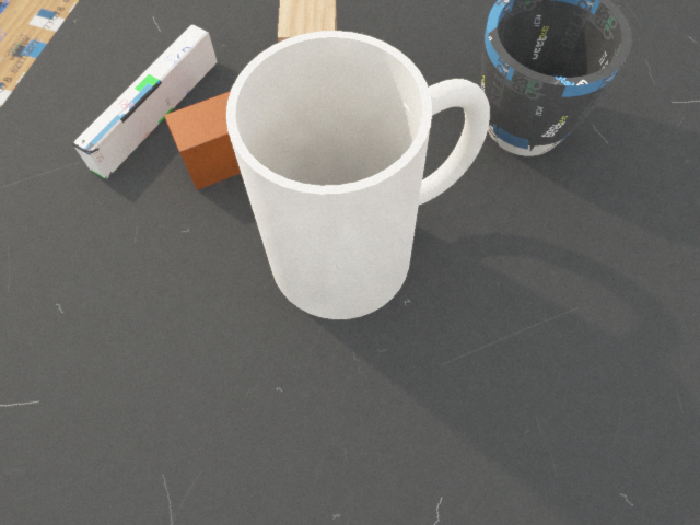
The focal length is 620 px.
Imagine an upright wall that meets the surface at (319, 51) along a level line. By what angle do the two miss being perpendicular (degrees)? 90°
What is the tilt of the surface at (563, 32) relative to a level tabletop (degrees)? 83°
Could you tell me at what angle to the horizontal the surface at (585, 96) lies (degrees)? 87°
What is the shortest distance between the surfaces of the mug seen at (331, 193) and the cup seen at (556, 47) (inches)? 1.0 inches
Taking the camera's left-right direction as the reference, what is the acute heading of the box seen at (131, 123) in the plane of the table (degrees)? 58°
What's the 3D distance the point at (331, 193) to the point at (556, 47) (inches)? 7.4 inches
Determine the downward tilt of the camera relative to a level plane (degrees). 64°
